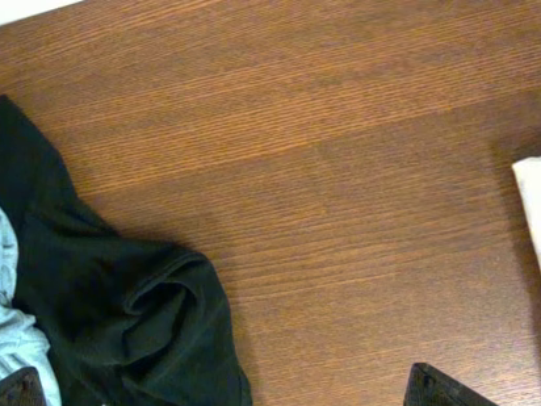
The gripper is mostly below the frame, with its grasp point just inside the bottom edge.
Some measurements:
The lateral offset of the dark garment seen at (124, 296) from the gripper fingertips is 71 millimeters to the left.
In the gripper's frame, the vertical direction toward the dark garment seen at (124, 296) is down.
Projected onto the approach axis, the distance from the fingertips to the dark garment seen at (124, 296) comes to 171 millimeters.
